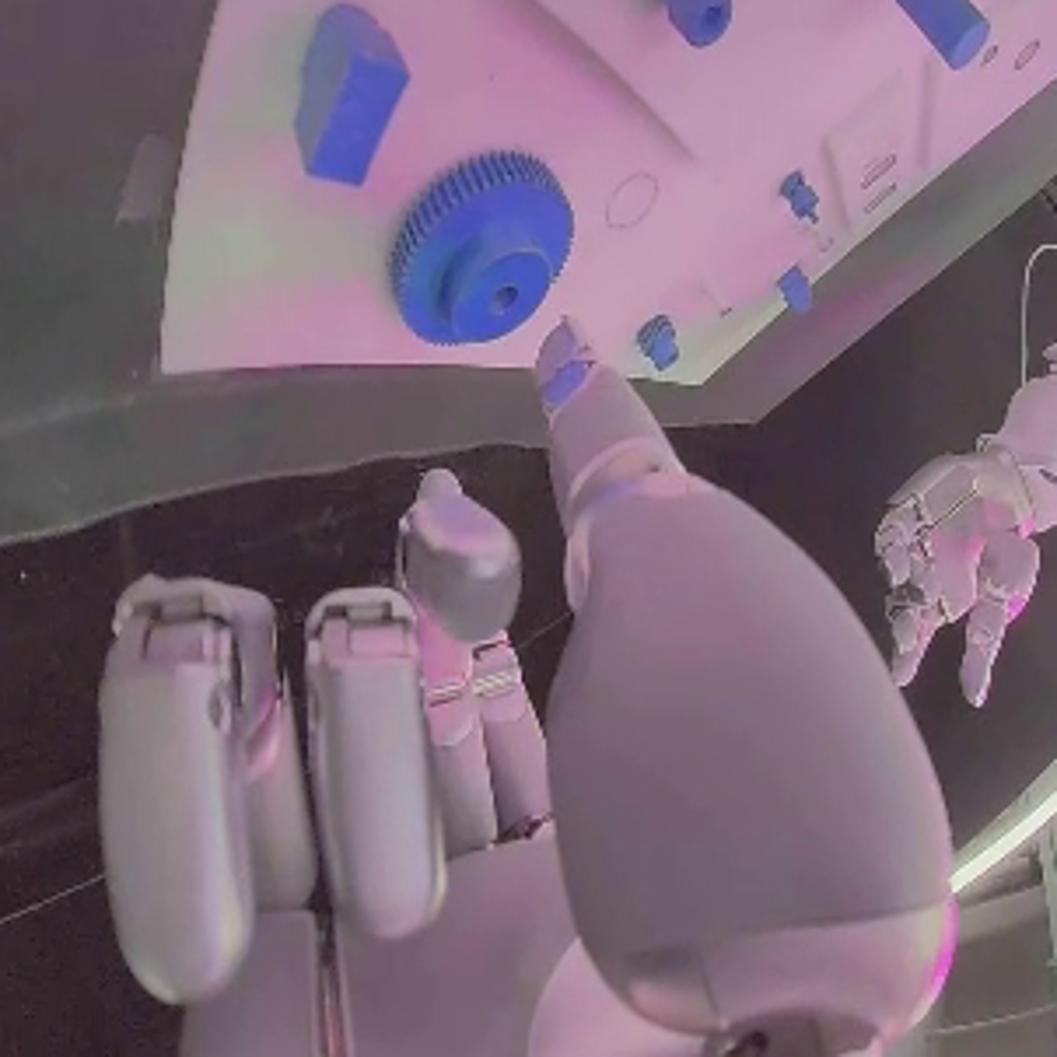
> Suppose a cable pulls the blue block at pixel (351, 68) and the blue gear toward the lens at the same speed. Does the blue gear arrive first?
no
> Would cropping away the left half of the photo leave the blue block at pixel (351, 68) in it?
no
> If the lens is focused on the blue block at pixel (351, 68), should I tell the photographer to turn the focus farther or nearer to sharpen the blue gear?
farther
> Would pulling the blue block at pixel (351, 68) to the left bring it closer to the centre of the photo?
no
